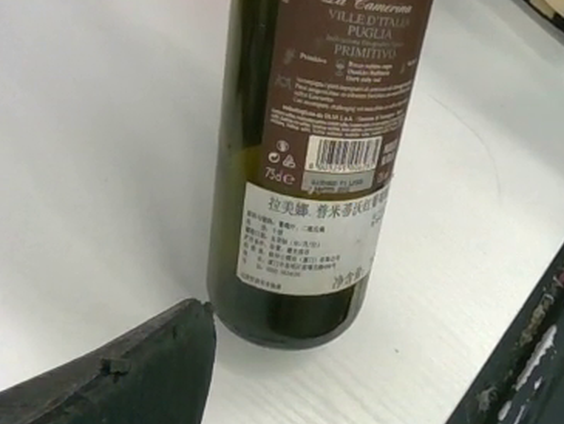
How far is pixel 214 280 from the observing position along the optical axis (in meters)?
0.30

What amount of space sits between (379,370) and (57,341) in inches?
5.96

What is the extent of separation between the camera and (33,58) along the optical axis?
384 millimetres

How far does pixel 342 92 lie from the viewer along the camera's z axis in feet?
0.77

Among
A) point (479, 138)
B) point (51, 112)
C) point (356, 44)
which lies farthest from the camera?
point (479, 138)

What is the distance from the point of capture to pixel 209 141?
1.246 feet

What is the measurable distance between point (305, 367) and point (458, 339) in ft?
0.28

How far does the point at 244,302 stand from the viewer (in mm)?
284

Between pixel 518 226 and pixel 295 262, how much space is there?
0.18 metres

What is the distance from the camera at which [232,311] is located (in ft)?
0.95

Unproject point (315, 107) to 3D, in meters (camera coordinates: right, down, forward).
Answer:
(0.013, -0.037, 0.238)

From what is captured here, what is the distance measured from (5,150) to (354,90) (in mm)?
202

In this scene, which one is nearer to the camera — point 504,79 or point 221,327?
point 221,327

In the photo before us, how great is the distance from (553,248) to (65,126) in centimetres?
28.3

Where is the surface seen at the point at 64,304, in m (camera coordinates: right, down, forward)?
(-0.098, 0.043, 0.332)

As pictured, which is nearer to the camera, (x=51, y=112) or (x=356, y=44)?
(x=356, y=44)

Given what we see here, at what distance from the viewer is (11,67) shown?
380 mm

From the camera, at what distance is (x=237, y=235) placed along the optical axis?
0.904 ft

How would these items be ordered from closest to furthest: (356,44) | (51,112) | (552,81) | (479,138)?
(356,44) < (51,112) < (479,138) < (552,81)

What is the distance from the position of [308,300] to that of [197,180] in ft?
0.39

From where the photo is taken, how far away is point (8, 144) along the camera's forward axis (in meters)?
0.36

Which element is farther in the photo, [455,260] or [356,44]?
[455,260]

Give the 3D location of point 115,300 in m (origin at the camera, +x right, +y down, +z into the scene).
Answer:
(-0.076, 0.042, 0.336)
